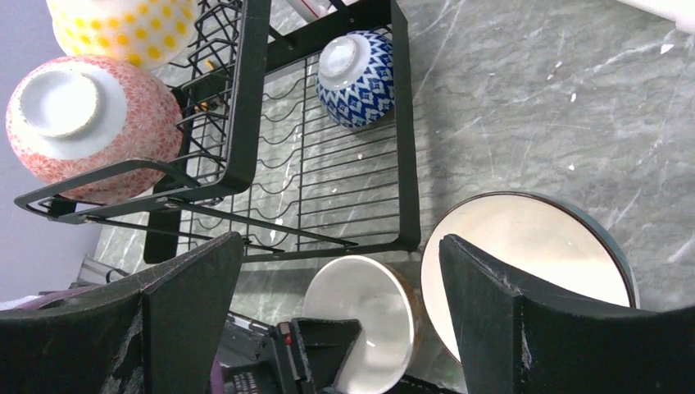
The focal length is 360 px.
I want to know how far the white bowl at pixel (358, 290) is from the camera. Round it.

35 centimetres

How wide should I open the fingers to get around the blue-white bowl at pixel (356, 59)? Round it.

9 centimetres

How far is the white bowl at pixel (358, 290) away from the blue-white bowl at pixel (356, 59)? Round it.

24 centimetres

